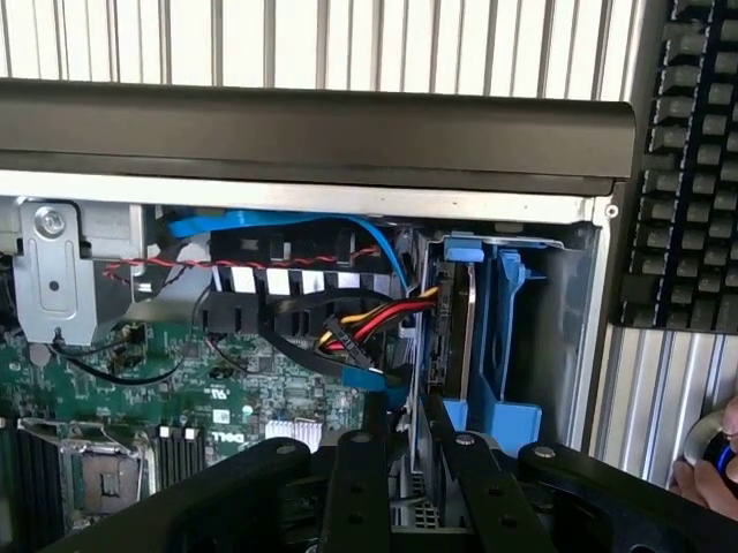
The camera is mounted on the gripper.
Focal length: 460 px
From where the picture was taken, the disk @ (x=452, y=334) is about 8.2 inches away.
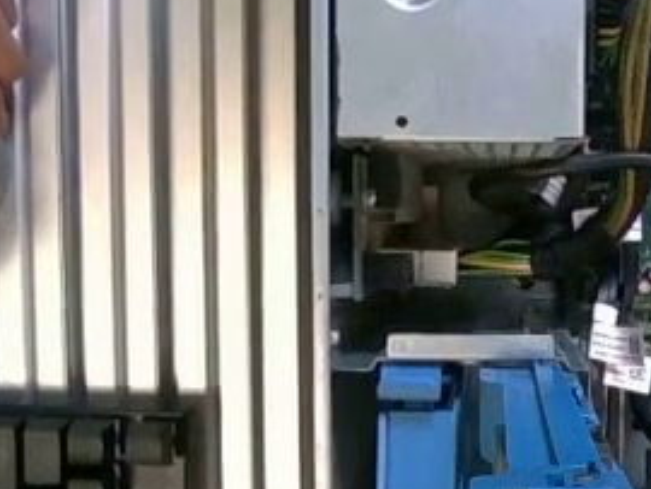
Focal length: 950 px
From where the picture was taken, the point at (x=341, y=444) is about 10.6 inches away.
